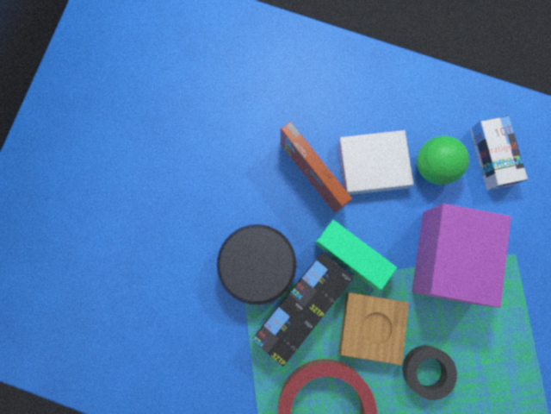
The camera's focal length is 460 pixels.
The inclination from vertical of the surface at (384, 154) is 90°.
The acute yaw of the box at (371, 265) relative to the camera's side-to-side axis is 37°.
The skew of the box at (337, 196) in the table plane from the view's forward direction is 37°.
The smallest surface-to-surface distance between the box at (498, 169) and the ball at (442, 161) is 1 inch.
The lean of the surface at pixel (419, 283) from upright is 0°.
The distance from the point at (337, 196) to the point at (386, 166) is 3 inches.
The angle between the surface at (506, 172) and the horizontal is 0°.
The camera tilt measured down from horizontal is 81°.
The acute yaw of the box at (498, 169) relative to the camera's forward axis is 11°.
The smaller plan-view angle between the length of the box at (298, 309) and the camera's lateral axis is 50°.
